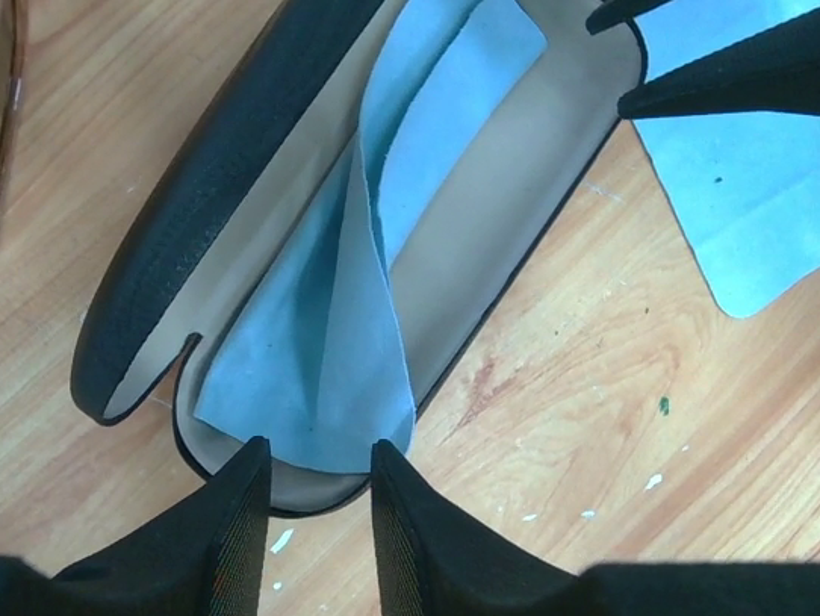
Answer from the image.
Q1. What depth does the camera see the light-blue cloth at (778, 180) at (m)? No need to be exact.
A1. 0.22

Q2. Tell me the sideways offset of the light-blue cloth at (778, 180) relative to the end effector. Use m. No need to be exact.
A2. right: 0.15

